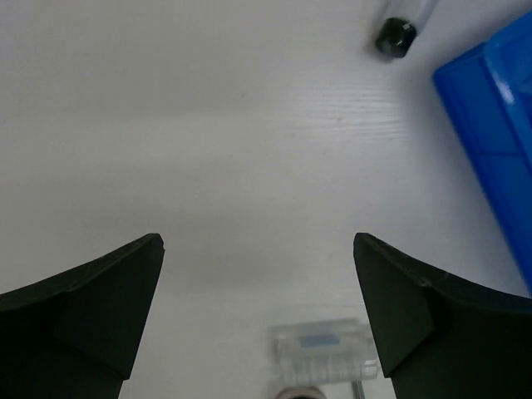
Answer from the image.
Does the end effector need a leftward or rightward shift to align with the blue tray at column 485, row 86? From what I can see, right.
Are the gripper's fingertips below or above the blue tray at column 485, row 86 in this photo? The gripper's fingertips appear below the blue tray at column 485, row 86 in the photo.
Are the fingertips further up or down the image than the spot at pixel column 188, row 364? The fingertips are further up in the image.
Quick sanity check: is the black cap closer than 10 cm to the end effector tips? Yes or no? no
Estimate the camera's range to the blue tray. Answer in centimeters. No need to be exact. It's 24 cm away.
